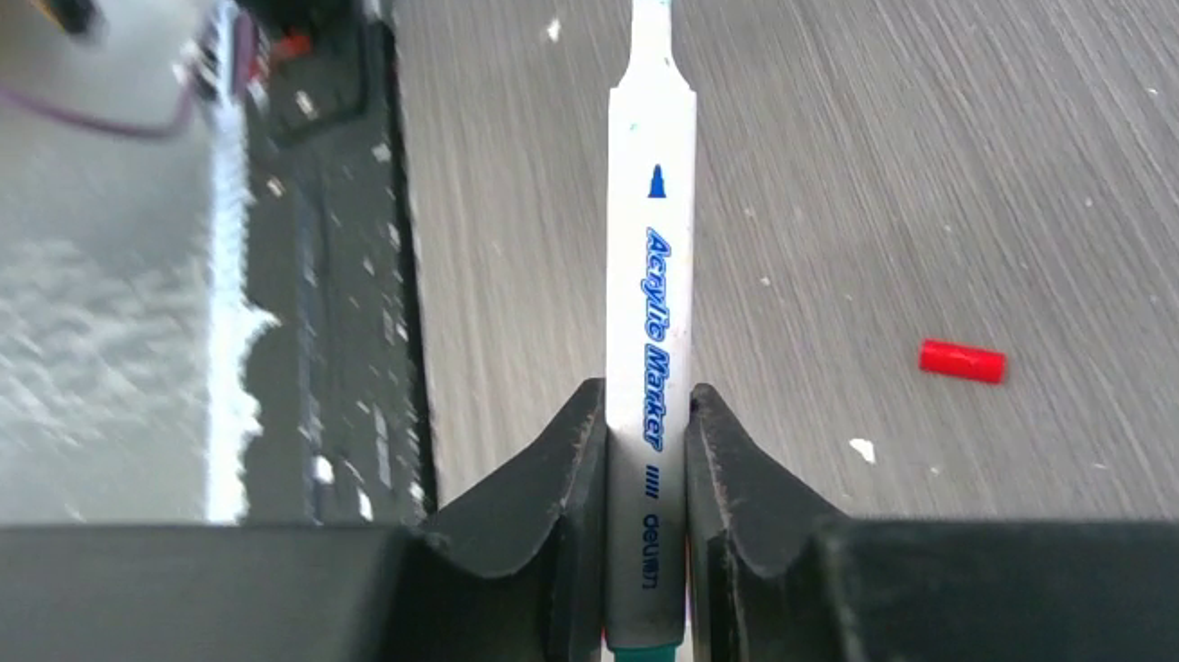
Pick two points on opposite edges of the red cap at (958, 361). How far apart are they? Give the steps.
Physical size: about 3.0 cm
Opposite edges: (921, 354), (1004, 370)
Apparent size = sqrt((1004 - 921)^2 + (370 - 354)^2) = 85 px
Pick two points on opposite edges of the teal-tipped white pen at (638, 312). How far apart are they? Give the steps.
Physical size: about 1.2 cm
Opposite edges: (607, 312), (690, 313)
Apparent size = sqrt((690 - 607)^2 + (313 - 312)^2) = 83 px
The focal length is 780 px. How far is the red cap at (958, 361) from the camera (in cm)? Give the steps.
Distance from the camera = focal length * physical size / apparent size = 780 * 3.0 / 85 = 27.5 cm
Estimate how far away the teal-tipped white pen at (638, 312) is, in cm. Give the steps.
Distance from the camera = focal length * physical size / apparent size = 780 * 1.2 / 83 = 11.3 cm
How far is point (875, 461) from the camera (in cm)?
30.0
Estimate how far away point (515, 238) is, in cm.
39.2
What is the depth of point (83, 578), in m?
0.033
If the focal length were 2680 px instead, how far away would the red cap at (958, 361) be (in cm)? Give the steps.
Distance from the camera = focal length * physical size / apparent size = 2680 * 3.0 / 85 = 94.6 cm
